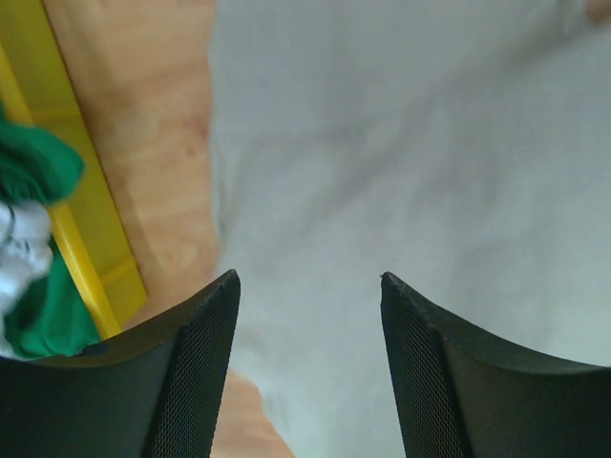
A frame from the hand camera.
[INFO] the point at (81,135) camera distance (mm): 273
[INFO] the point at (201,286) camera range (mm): 320
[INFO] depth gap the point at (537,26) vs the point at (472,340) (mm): 95
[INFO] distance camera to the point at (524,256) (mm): 226
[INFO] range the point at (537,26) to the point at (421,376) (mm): 180
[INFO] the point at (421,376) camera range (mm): 95
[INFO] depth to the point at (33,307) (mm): 283
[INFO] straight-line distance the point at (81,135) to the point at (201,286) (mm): 149
